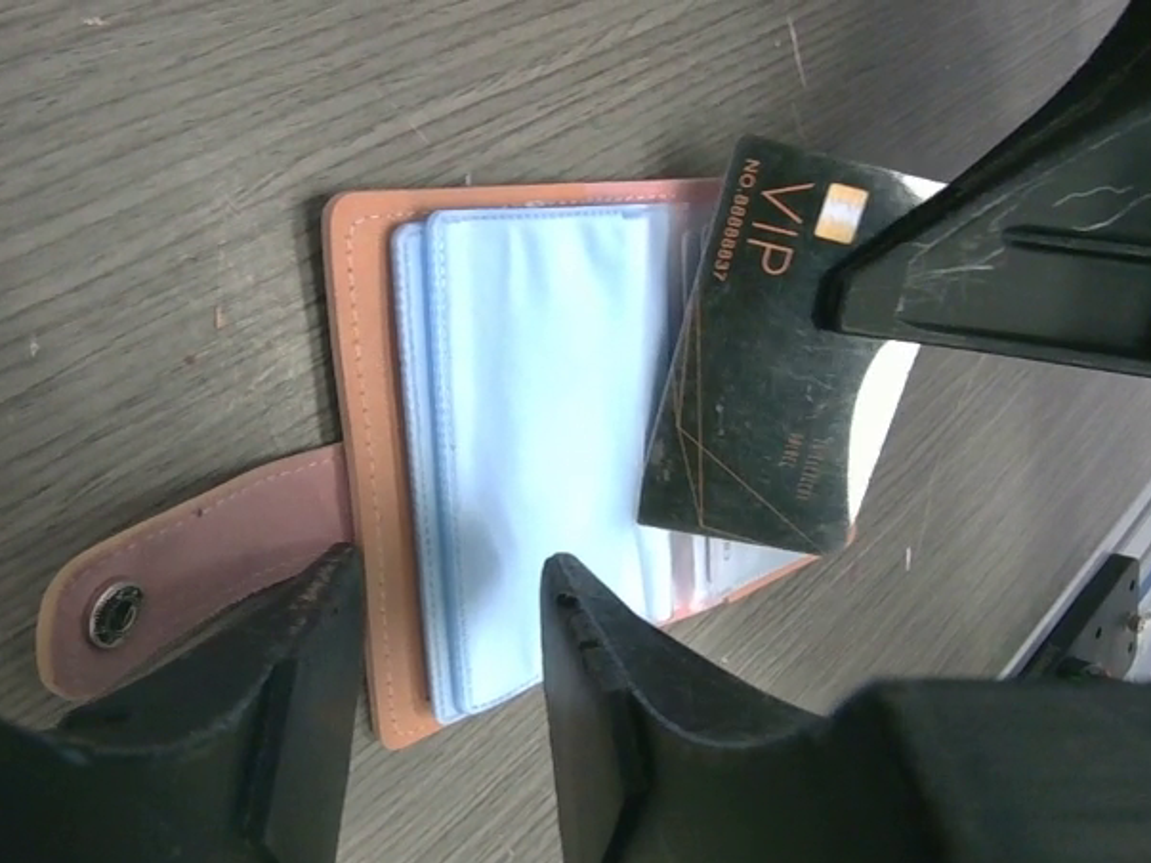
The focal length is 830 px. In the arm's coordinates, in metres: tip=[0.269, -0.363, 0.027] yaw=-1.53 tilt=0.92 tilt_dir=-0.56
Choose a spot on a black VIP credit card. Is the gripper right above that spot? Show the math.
Black VIP credit card: pixel (756, 424)
Spot straight below the gripper: (425, 553)
Gap right in the picture: about 0.075 m
Gap up in the picture: about 0.021 m
Picture right, in the arm's axes = (cos(yaw), sin(yaw)) = (cos(-1.53), sin(-1.53)) = (0.041, -0.999)
Picture up, in the arm's axes = (-sin(yaw), cos(yaw)) = (0.999, 0.041)
Move = gap right * picture right + gap up * picture up = 0.075 * (0.041, -0.999) + 0.021 * (0.999, 0.041) = (0.024, -0.074) m
Goal = tip + move = (0.269, -0.363) + (0.024, -0.074) = (0.293, -0.437) m
Length of the move = sqrt(0.024^2 + (-0.074)^2) = 0.078 m
Lined up (within 0.02 m)? 0.078 >= 0.02, so no
